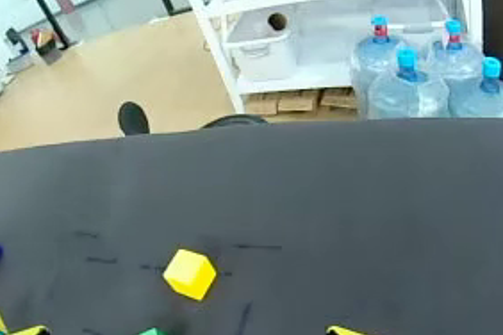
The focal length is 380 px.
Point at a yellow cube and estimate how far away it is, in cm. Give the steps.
Location: (191, 275)
Endpoints: (170, 264), (212, 285)
Size in pixels = sqrt((212 - 170)**2 + (285 - 264)**2) = 47 px
True size ~ 4.1 cm
Depth = focal length * true size / size in pixels = 380 * 4.1 / 47 = 33.1 cm
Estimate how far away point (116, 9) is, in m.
3.49
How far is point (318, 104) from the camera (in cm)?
155.9
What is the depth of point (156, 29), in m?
3.35
